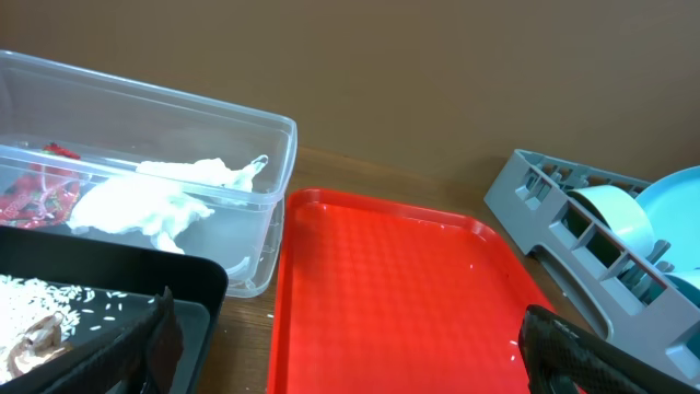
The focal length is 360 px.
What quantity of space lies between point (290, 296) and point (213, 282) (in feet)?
0.236

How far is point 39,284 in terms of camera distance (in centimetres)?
26.2

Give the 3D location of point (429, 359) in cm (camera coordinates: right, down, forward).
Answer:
(6.7, 13.8, 30.2)

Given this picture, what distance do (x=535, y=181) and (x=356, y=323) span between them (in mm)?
371

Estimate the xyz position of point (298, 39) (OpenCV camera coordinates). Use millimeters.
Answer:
(-78, -233, 521)

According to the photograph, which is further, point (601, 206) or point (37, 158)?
point (601, 206)

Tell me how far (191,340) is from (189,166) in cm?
19.8

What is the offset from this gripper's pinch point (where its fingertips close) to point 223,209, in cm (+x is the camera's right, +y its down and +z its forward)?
(-9.2, -2.5, 16.3)

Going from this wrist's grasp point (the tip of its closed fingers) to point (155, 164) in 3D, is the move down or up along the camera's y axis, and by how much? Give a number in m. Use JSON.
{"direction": "up", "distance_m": 0.069}

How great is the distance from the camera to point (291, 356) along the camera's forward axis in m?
0.269

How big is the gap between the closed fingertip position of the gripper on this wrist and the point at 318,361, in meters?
0.201

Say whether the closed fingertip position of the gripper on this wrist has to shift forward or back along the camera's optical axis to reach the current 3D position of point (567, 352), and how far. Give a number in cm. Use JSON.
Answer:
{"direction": "back", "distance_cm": 2.1}

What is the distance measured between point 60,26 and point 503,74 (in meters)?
0.659

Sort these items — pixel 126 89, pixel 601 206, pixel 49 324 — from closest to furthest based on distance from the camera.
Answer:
pixel 49 324
pixel 126 89
pixel 601 206

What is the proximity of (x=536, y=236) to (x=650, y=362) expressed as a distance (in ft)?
0.633

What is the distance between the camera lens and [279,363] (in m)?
0.258

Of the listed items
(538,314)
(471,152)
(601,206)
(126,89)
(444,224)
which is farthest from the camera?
(471,152)

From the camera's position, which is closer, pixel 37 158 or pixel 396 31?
pixel 37 158

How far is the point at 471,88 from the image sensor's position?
0.568m

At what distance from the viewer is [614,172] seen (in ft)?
2.171

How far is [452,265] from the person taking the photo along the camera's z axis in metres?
0.427

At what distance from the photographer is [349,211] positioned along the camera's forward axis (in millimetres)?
467

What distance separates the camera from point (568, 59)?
1.805ft

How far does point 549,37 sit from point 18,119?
27.41 inches

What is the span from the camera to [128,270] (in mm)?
269

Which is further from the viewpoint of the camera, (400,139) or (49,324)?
(400,139)

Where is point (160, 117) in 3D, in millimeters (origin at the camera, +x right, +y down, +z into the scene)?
(-211, -89, 391)
